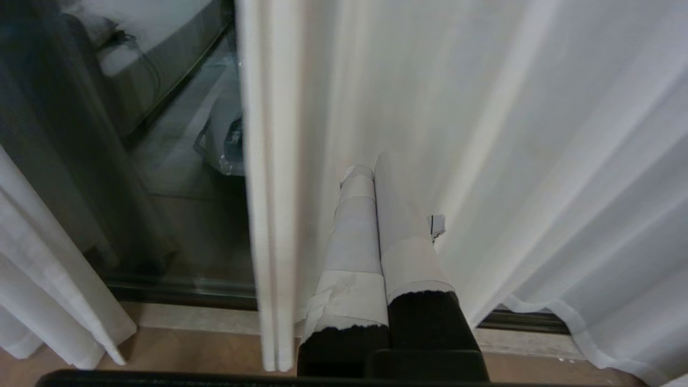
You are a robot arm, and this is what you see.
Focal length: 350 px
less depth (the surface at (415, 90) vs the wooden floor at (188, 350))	the surface at (415, 90)
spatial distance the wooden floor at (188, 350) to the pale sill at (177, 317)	125mm
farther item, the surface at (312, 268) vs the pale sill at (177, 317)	the pale sill at (177, 317)
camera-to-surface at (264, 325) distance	797mm
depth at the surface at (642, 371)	1009mm
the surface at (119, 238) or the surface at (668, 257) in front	the surface at (668, 257)
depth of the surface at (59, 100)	710mm
